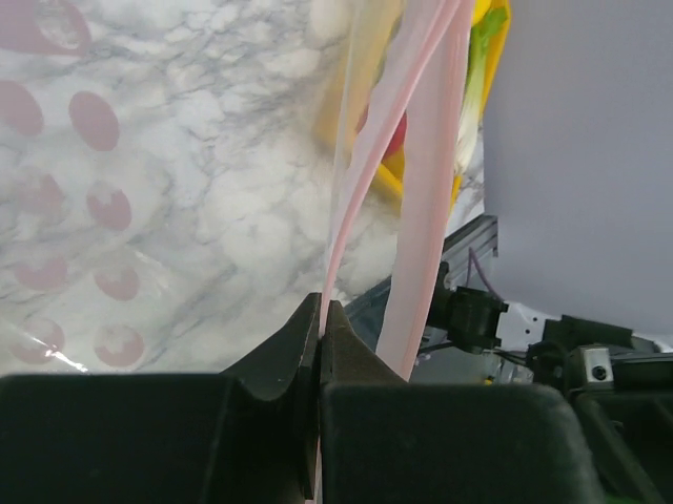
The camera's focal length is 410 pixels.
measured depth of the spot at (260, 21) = 37.6 centimetres
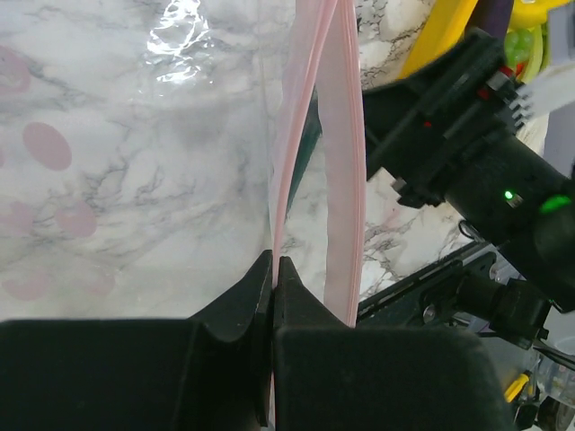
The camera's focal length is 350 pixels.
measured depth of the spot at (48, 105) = 23.4 centimetres
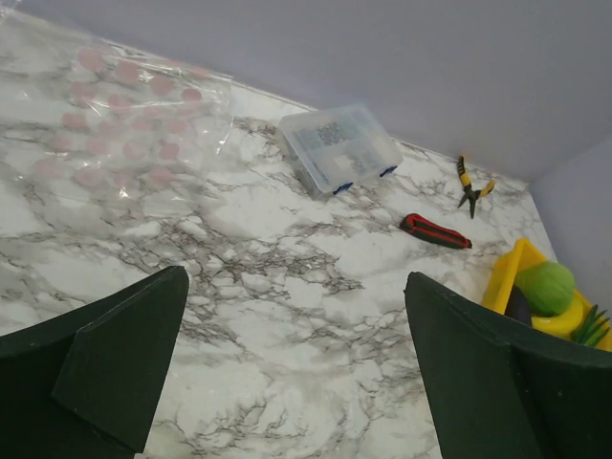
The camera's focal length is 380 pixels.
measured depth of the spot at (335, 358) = 47.5 centimetres
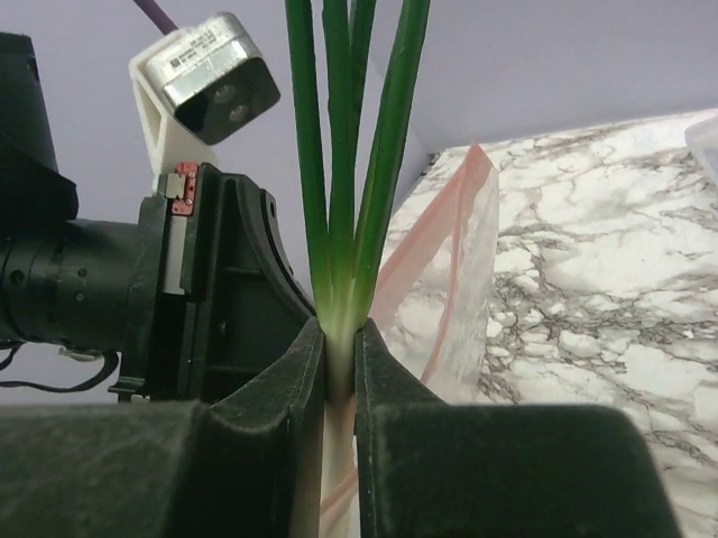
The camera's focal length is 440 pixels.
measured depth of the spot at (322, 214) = 11.9 centimetres
